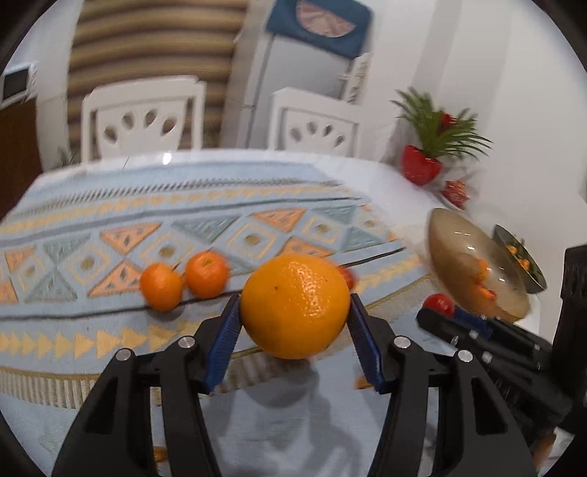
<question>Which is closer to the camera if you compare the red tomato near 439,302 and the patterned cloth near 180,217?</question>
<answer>The red tomato</answer>
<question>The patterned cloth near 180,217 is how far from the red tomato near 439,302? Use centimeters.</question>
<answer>29.3cm</answer>
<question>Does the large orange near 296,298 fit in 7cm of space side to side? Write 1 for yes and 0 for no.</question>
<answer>1</answer>
